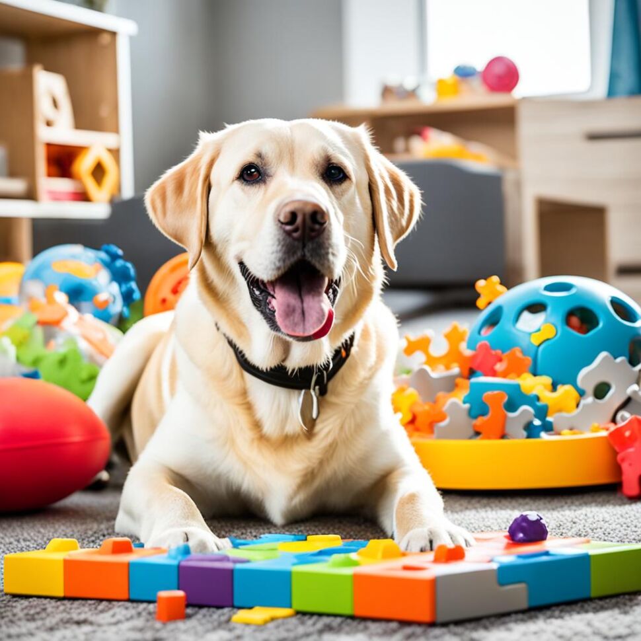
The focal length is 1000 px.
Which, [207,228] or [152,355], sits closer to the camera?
[207,228]

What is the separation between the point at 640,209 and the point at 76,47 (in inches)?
125

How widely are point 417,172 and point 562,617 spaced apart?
3.13 meters

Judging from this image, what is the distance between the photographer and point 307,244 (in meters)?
1.64

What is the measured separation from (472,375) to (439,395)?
0.16 meters

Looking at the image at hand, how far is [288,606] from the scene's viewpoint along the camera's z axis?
4.08 feet

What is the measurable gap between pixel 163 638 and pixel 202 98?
21.2ft

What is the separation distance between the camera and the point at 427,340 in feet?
8.38

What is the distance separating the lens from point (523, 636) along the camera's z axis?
1142mm

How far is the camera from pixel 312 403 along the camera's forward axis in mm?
1821

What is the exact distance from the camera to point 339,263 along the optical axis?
1695 millimetres

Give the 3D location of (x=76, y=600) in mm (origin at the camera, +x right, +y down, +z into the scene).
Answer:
(-329, 378, 1357)

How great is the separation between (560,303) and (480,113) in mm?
4416

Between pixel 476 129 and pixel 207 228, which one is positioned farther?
pixel 476 129

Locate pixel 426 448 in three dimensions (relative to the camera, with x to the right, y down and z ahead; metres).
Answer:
(0.23, 0.28, 2.17)

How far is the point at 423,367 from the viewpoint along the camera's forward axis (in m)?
2.38

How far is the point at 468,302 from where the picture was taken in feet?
13.8

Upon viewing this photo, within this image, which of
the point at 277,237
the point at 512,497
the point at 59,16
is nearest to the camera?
the point at 277,237

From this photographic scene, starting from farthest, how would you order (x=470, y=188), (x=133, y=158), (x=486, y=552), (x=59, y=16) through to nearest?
(x=133, y=158), (x=59, y=16), (x=470, y=188), (x=486, y=552)

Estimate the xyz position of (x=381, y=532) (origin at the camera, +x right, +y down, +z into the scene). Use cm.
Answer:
(11, 38, 178)

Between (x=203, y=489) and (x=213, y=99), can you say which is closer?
(x=203, y=489)

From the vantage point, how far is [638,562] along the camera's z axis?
1.32 metres

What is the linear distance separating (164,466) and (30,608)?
55cm
